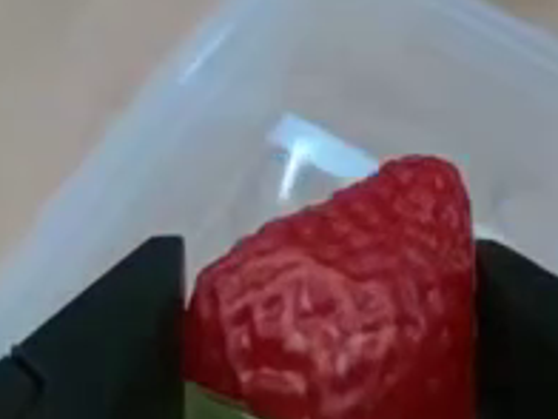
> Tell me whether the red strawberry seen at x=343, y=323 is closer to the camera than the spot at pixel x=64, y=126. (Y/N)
Y
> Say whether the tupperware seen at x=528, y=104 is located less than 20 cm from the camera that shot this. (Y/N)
N
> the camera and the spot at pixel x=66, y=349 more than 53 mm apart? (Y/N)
Y
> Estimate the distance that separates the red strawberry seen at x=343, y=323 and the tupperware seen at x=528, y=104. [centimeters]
18.2 cm
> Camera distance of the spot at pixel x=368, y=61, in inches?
10.9 in
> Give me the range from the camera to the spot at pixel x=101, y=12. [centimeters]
30.6 cm
